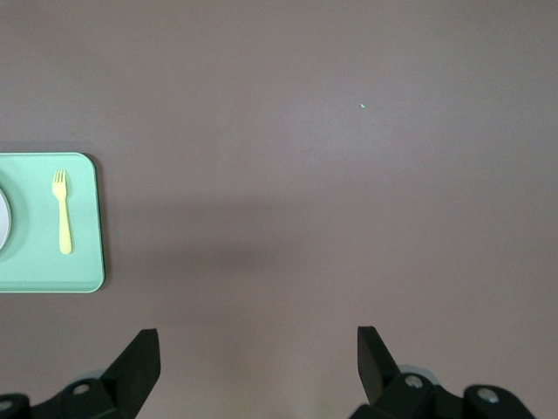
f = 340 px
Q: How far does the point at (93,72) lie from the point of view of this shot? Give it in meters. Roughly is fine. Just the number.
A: 0.58
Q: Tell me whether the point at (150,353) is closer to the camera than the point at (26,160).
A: Yep.
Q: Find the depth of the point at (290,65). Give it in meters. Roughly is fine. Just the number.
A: 0.57
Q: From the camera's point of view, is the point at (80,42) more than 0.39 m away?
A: Yep.
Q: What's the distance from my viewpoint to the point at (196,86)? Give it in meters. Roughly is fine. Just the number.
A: 0.58
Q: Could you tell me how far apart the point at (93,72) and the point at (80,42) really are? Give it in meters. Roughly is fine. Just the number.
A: 0.05
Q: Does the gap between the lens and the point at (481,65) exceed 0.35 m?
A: Yep.
